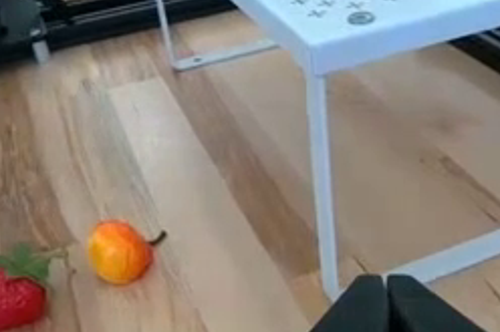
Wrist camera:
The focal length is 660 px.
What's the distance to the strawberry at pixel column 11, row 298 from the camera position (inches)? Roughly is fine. I'd say 12 inches.
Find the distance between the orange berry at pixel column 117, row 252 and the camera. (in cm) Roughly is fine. Estimated at 33 centimeters.
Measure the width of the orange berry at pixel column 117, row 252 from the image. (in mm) About 33 millimeters.
